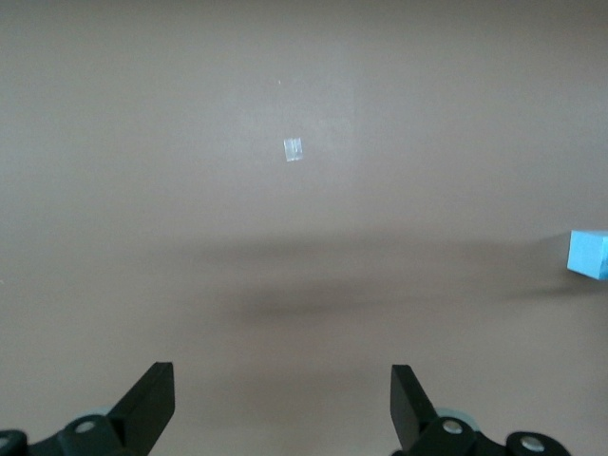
(1) Depth to pixel <470, 310>, please. Measure in mm. Roughly is fine.
Solution: 572
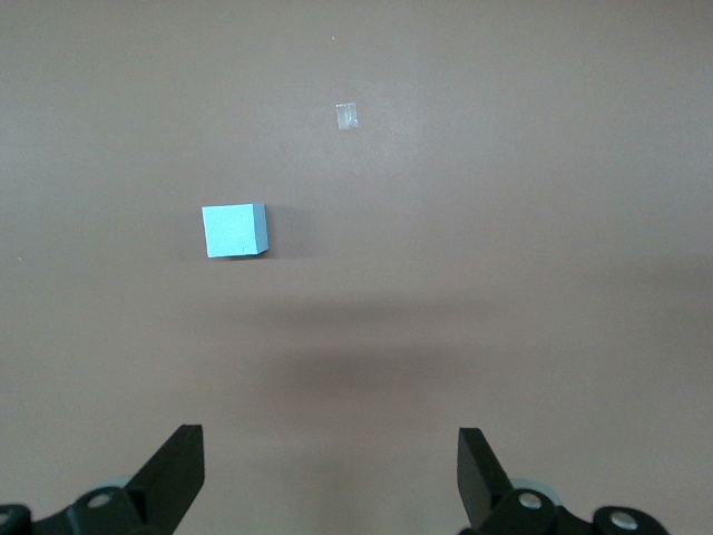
(2) Depth to pixel <596, 392>, please. Measure in mm. Roughly is fine.
Solution: 596
